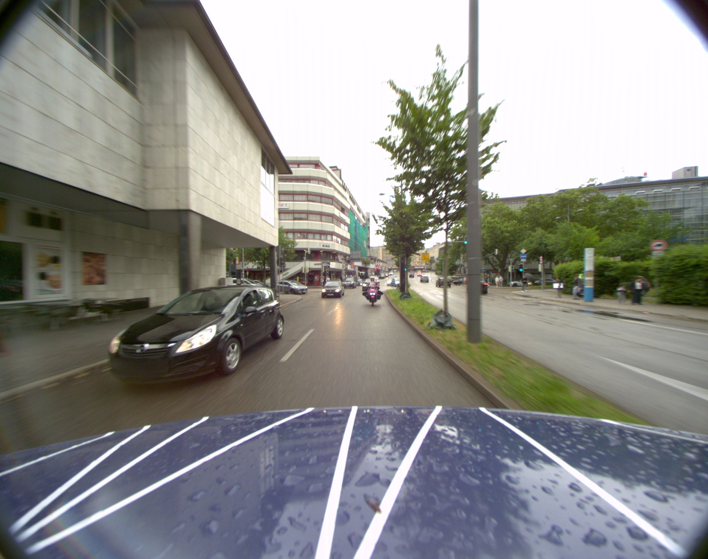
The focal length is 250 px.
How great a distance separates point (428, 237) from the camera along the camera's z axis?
14.3 m

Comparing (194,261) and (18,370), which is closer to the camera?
(18,370)

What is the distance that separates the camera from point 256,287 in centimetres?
2867

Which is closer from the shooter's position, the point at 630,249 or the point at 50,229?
the point at 50,229

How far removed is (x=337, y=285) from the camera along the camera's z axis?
22191 mm

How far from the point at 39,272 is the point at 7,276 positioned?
76cm

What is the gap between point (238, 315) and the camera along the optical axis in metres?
4.83

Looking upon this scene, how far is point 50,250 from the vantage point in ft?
25.6

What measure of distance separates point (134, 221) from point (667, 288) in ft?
83.3

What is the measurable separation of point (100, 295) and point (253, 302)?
8220 millimetres

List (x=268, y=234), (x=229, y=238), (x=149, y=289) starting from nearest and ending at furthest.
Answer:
(x=149, y=289) < (x=229, y=238) < (x=268, y=234)

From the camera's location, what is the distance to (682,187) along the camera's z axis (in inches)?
2287

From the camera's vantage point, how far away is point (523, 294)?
23.2 metres

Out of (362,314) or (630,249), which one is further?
(630,249)

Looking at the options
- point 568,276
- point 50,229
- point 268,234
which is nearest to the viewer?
point 50,229

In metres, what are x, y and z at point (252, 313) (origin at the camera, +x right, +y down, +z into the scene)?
(-2.37, 0.72, 5.70)

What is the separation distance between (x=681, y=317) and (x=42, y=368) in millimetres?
20440

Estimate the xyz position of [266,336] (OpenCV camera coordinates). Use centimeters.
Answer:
(-207, 125, 576)

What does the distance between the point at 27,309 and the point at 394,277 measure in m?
38.1

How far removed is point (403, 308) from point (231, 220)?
8.89 m

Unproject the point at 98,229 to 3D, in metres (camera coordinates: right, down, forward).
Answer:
(-9.62, -1.97, 9.30)

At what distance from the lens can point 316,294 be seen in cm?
2547

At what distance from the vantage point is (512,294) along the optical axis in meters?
24.7
